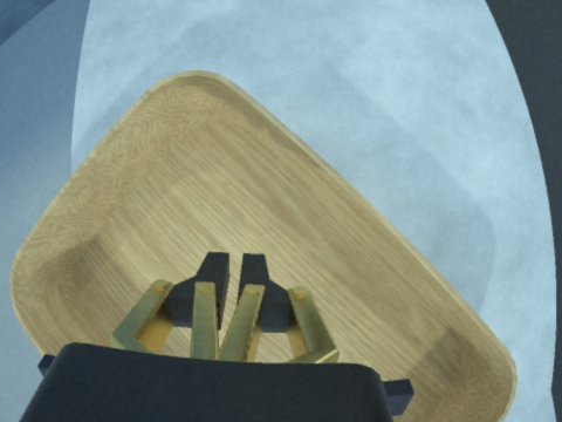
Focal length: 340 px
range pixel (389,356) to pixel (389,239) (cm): 10.4
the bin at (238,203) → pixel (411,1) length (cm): 24.2
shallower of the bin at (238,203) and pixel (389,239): pixel (389,239)
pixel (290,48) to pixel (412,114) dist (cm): 11.0
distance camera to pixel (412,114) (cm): 24.1
